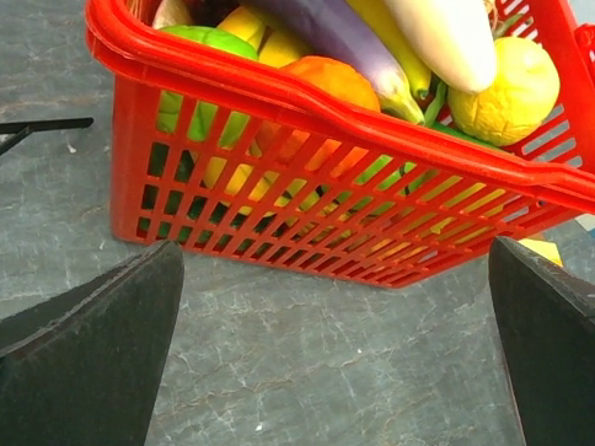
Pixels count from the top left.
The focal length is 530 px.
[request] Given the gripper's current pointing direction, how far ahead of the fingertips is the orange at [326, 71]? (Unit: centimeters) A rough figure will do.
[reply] 15 centimeters
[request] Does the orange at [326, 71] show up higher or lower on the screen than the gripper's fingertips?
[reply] Higher
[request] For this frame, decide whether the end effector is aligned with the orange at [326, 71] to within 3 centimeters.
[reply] Nope
